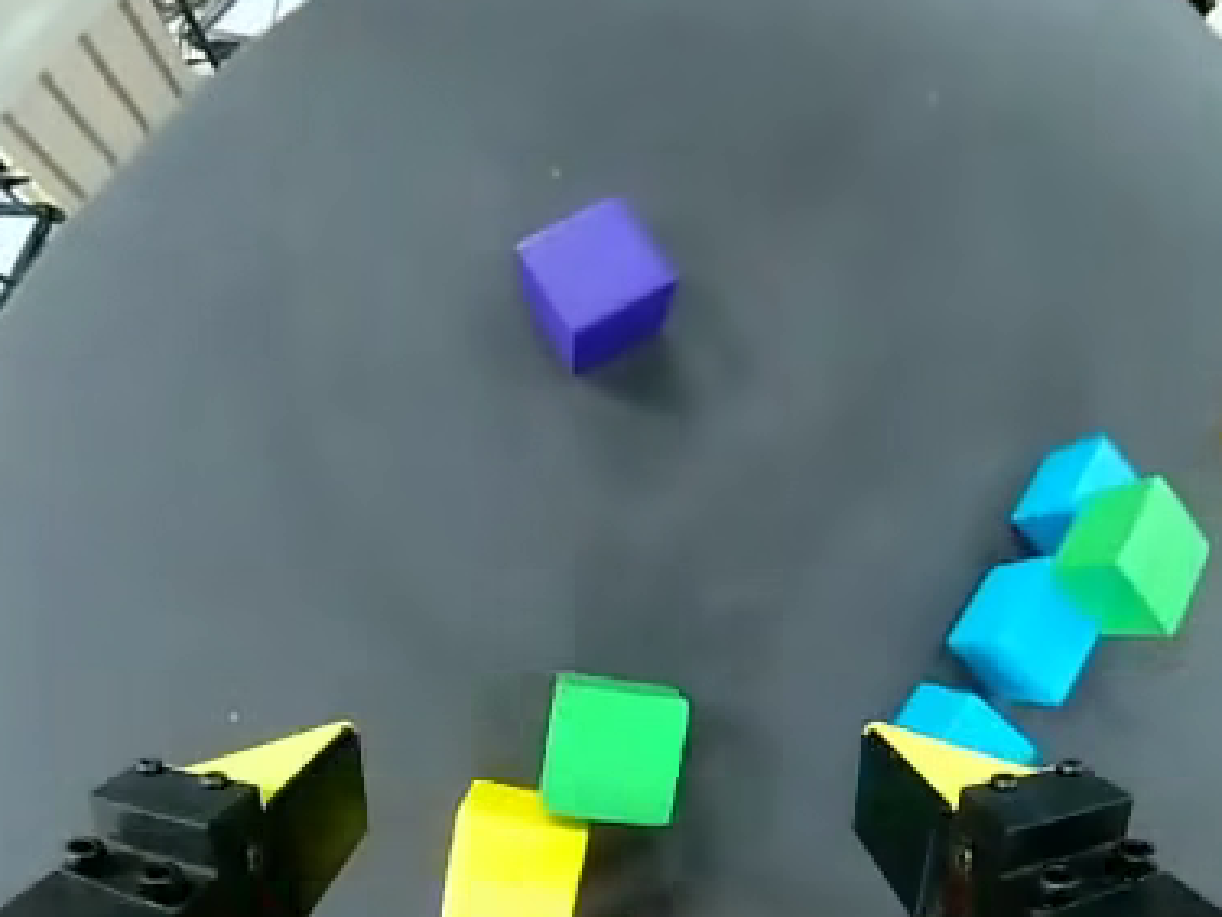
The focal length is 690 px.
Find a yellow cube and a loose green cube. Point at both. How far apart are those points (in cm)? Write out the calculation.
Yellow cube: pixel (521, 863), depth ≈ 13.4 cm
Loose green cube: pixel (619, 743), depth ≈ 14.0 cm
Difference across the image ≈ 3.5 cm
Depth difference = 14.0 − 13.4 = 0.6 cm
Distance = √(difference across the image² + depth difference²) = √(3.5² + 0.6²) = 3.6 cm
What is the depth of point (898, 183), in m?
0.21
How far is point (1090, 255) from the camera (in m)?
0.22
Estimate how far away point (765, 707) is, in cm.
17.5
